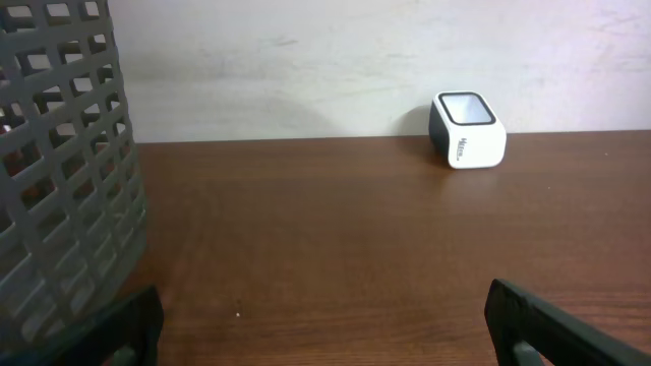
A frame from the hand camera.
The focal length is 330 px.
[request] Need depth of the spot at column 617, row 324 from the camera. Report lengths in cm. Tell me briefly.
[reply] It's 27.1 cm away.
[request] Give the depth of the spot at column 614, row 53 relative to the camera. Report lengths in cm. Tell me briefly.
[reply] That's 57.0 cm.
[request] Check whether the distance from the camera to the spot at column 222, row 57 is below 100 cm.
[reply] yep
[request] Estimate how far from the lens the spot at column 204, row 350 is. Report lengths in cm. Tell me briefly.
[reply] Close to 26.0 cm.
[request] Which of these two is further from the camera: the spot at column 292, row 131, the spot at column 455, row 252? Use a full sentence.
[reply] The spot at column 292, row 131 is the more distant one.
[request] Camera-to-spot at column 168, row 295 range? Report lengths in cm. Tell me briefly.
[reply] Roughly 30.8 cm from the viewpoint.
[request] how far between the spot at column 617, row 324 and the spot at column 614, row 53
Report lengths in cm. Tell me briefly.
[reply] approx 52.5 cm
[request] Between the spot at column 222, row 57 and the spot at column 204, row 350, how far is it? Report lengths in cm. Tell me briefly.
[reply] The distance is about 46.2 cm.
